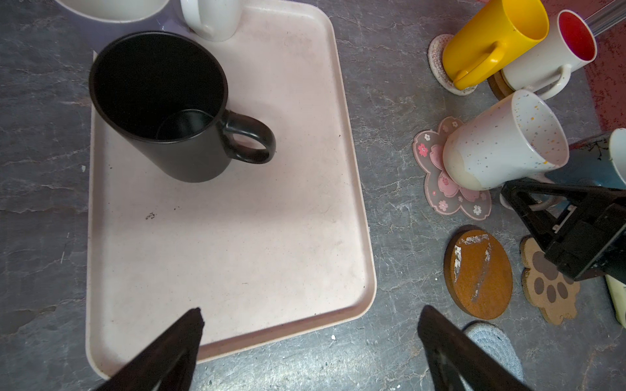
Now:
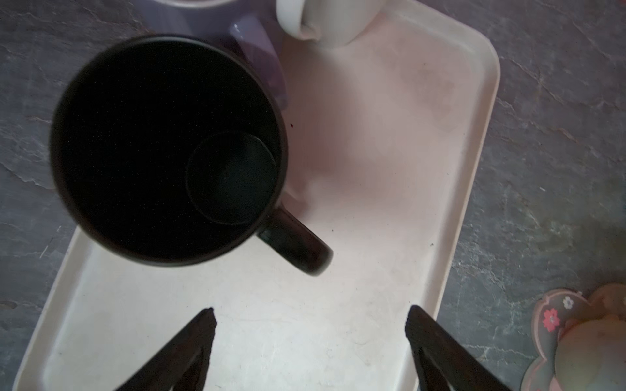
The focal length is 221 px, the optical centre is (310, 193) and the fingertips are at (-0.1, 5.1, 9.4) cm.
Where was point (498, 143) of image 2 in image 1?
[351, 65]
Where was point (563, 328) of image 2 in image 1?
[431, 152]
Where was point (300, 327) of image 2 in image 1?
[283, 219]
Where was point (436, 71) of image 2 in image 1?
[296, 35]
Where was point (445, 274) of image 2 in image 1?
[353, 149]
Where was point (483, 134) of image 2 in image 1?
[338, 63]
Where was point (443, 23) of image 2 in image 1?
[287, 5]
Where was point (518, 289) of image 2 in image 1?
[399, 142]
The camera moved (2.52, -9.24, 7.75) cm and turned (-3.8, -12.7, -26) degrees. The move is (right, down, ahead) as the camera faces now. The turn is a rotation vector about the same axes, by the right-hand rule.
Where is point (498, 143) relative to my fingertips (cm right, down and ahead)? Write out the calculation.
In image 1: (351, 65)
Lens distortion: small, but non-square pixels can throw off triangulation
Estimated depth: about 20.5 cm
Right of the camera: about 17.5 cm
Down from the camera: about -4.4 cm
Offset = (right, down, depth) - fingertips = (17.5, -4.4, 20.5) - (-0.1, 5.1, 9.4) = (17.6, -9.5, 11.1) cm
If I closed now, would that point be between the fingertips? no
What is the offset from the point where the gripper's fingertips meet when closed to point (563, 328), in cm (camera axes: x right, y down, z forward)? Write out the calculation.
In image 1: (431, 152)
Lens distortion: small, but non-square pixels can throw off triangulation
Estimated depth: about 20.1 cm
Right of the camera: about 23.2 cm
Down from the camera: about 11.6 cm
Offset = (right, down, depth) - fingertips = (23.2, 11.6, 20.1) - (-0.1, 5.1, 9.4) = (23.3, 6.5, 10.7) cm
If I closed now, would that point be between the fingertips? no
